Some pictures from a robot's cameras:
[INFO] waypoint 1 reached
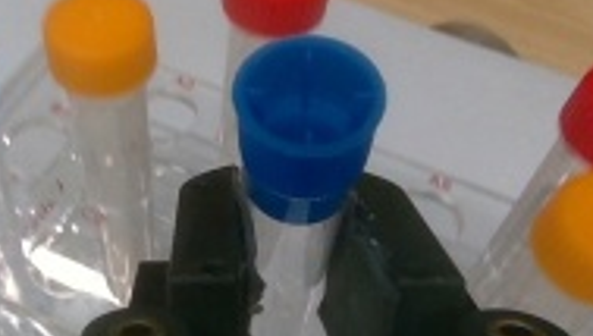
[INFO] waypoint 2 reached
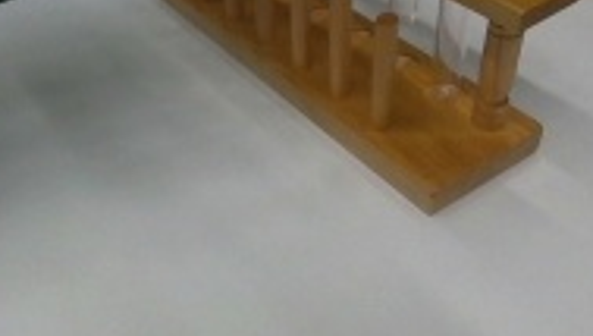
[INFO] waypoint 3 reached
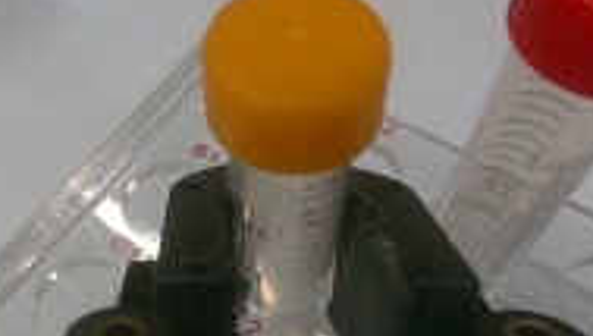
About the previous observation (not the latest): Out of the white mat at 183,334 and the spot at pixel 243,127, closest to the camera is the white mat at 183,334.
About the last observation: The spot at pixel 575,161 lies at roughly 4 in from the camera.
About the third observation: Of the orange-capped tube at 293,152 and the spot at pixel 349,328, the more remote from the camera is the spot at pixel 349,328.
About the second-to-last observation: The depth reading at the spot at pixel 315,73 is 14 in.
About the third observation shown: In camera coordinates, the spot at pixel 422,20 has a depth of 10 in.
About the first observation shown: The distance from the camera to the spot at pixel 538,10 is 15 in.
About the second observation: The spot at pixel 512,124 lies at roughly 13 in from the camera.
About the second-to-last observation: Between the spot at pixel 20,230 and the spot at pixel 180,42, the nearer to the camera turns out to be the spot at pixel 20,230.
